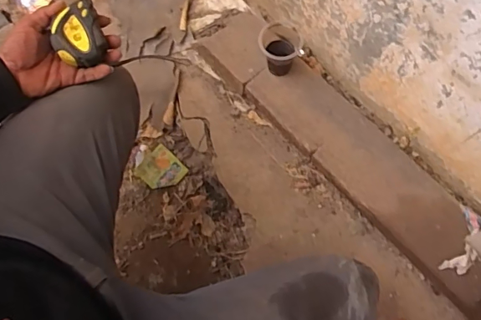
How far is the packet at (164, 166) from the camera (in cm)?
88.5
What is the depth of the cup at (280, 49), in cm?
79.0
